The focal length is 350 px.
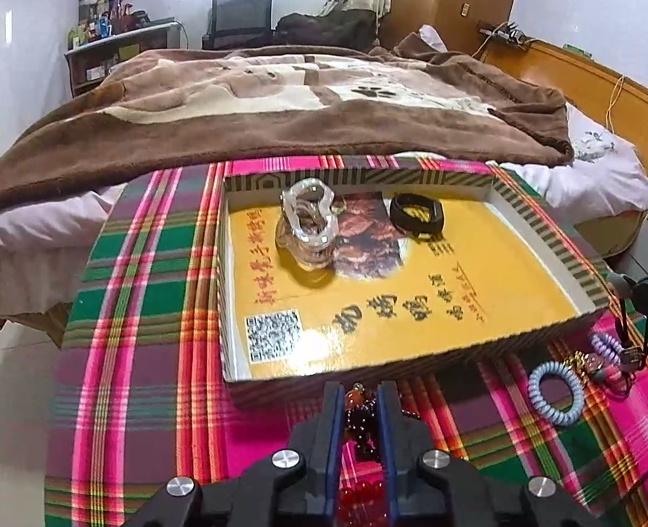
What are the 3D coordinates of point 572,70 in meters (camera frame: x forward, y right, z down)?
(1.196, 1.188, -1.030)

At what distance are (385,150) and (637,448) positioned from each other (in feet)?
1.929

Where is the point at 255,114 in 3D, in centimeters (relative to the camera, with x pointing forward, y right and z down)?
(69.9, -15.4, -32.8)

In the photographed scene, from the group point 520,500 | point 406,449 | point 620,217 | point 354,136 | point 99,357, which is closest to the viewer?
point 520,500

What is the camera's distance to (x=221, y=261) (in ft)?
0.863

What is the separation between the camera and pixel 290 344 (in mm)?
229

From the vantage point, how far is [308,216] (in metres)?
0.292

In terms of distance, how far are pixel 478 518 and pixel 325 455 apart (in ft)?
0.129

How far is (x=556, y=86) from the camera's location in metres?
1.314

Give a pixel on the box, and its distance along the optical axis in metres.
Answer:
[547,241], 0.319 metres

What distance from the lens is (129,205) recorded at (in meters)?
0.354

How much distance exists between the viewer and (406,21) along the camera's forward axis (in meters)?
1.873

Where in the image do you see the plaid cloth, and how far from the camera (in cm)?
(142, 359), 21.3 cm

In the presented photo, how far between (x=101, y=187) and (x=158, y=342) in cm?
35.5

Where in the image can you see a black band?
(418, 213)

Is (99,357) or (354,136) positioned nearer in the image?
(99,357)

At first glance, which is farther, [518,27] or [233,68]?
[518,27]

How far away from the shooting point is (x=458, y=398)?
0.206 meters

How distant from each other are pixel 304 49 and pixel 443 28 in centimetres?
86.3

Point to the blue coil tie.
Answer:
(556, 394)

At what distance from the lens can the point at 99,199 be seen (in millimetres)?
423
